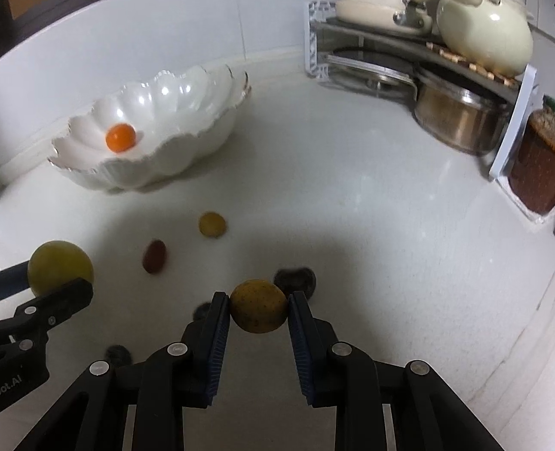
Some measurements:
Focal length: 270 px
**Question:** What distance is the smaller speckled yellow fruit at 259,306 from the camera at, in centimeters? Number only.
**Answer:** 11.1

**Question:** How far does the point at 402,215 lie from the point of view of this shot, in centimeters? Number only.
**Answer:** 23.7

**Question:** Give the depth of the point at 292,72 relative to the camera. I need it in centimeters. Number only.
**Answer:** 50.4

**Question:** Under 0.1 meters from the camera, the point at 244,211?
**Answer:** Nope

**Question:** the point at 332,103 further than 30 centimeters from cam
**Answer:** Yep

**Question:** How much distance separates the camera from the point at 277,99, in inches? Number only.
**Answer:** 16.4

